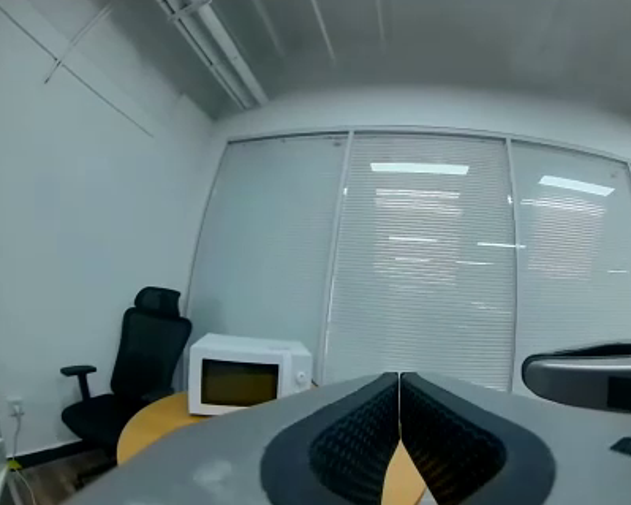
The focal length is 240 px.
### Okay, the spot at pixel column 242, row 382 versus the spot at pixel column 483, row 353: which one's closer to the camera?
Looks like the spot at pixel column 242, row 382.

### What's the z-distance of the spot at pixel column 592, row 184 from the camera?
The depth is 859 millimeters.

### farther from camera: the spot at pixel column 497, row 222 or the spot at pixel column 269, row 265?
It's the spot at pixel column 269, row 265.

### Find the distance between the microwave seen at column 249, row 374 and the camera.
It's about 814 millimeters away.

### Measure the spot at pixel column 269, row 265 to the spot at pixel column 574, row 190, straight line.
My estimate is 2068 millimeters.

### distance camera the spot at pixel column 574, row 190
911 millimeters, roughly.

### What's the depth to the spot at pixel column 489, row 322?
About 997 millimeters.

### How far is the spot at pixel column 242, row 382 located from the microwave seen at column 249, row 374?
approx 37 millimeters

